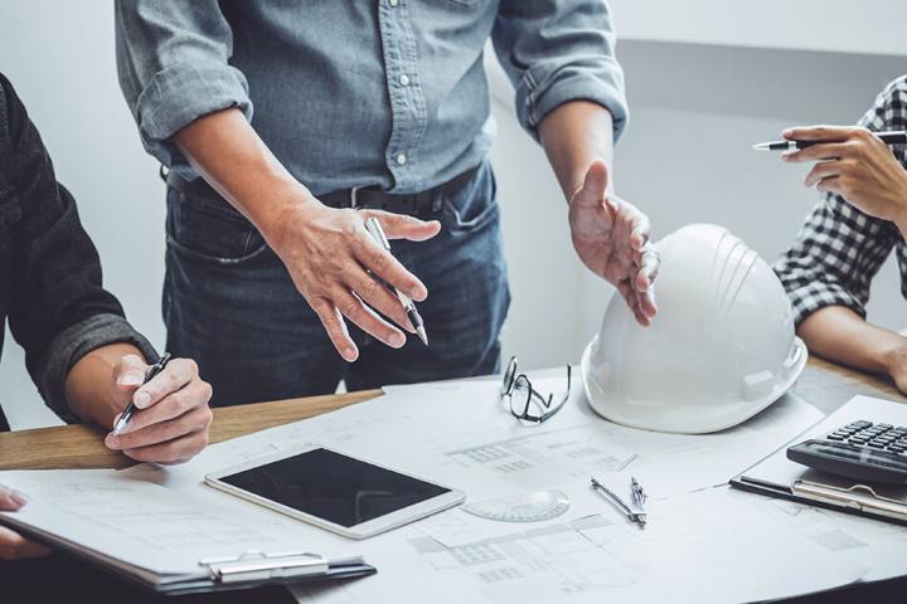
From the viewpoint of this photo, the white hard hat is 186 centimeters away.
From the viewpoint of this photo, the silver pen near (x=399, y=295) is 165 centimeters away.
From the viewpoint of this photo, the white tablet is 165 centimeters away.
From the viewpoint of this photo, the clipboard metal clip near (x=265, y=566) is 145 centimeters away.
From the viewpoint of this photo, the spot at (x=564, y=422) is 190 centimeters away.
